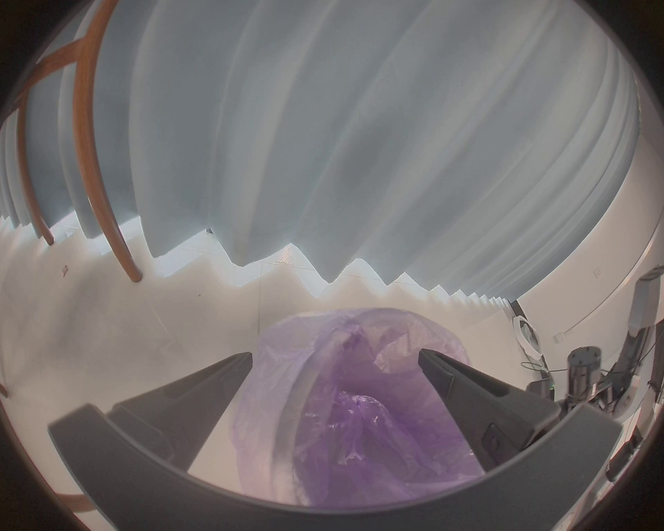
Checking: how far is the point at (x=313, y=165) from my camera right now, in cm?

26.9 cm.

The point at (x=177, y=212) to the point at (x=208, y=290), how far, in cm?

16.2 cm.

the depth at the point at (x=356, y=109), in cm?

21.6 cm.

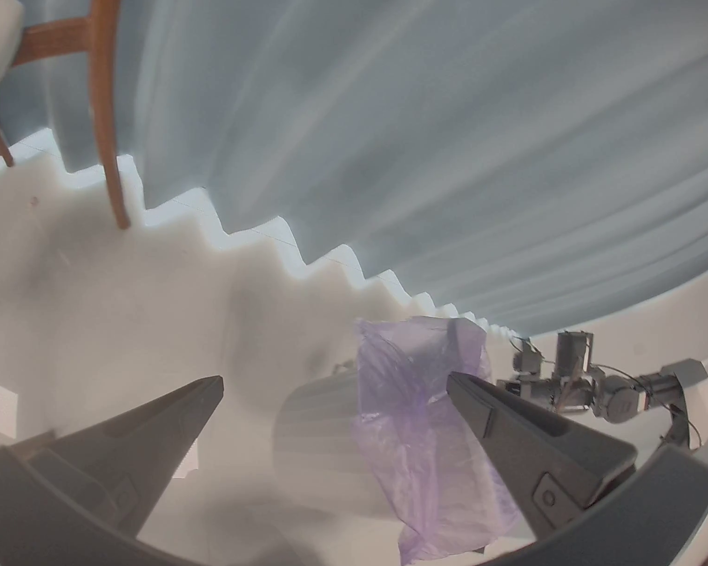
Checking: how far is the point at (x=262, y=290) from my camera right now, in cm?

53.3 cm.

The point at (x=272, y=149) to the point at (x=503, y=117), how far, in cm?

32.7 cm.

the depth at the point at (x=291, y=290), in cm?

59.0 cm.

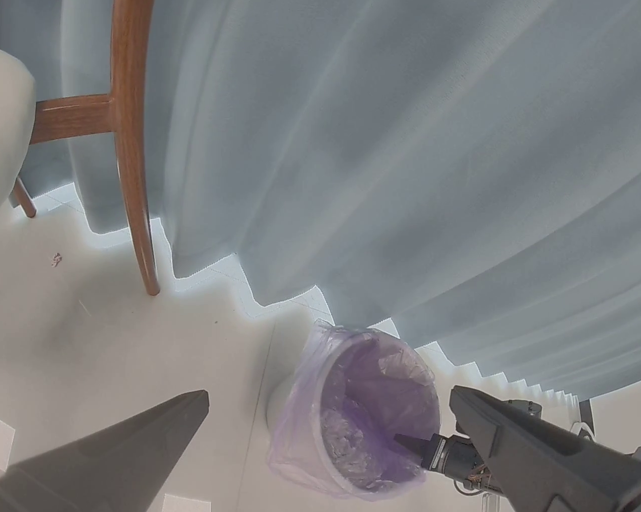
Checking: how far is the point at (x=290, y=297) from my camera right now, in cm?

54.7 cm.

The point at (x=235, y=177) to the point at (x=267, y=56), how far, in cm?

16.8 cm.

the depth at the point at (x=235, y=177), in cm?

34.2 cm.

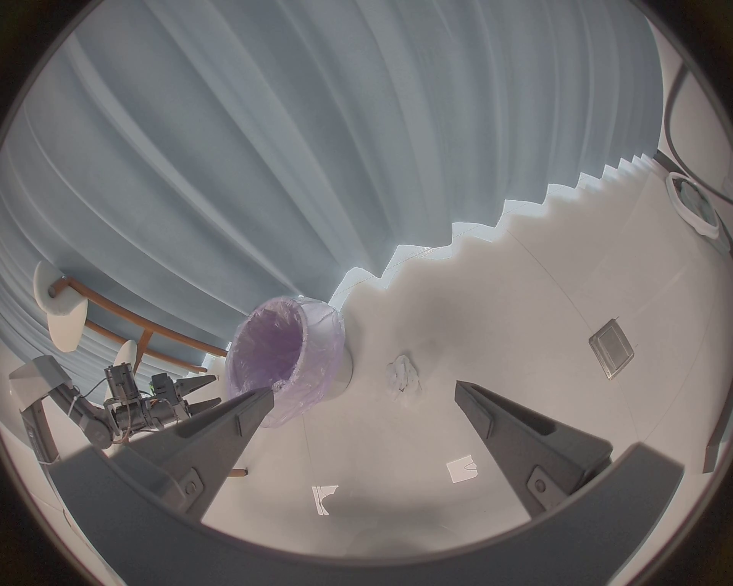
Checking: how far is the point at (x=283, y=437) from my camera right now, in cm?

49.7 cm.

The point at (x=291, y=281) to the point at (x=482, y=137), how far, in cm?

58.6 cm.

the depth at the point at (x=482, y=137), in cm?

33.2 cm.

